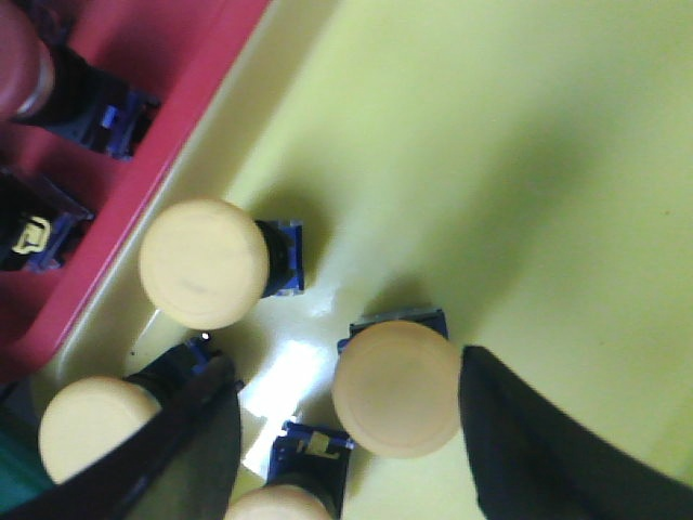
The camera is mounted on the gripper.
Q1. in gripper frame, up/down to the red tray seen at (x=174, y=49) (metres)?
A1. Up: 0.070 metres.

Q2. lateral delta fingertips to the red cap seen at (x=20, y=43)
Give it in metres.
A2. Left: 0.098 metres.

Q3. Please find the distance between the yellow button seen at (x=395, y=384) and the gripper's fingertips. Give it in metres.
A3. 0.040 metres.

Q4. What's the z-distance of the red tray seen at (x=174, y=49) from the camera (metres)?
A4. 0.233 metres.

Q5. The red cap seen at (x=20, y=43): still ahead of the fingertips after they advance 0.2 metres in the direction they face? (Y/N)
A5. N.

